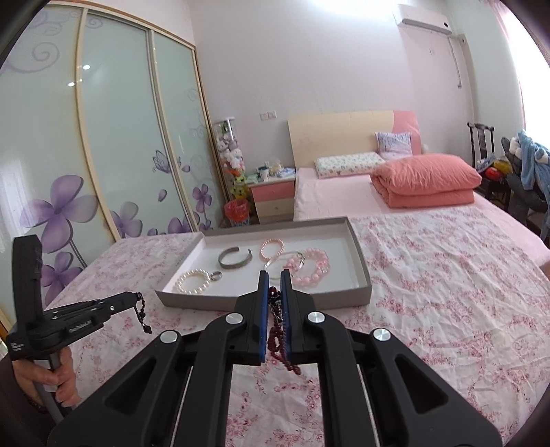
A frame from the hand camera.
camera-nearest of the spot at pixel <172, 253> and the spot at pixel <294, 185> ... the spot at pixel <172, 253>
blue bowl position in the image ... not in view
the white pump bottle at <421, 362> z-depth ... not in frame
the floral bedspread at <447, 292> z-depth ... 0.212 metres
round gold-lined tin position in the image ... not in view
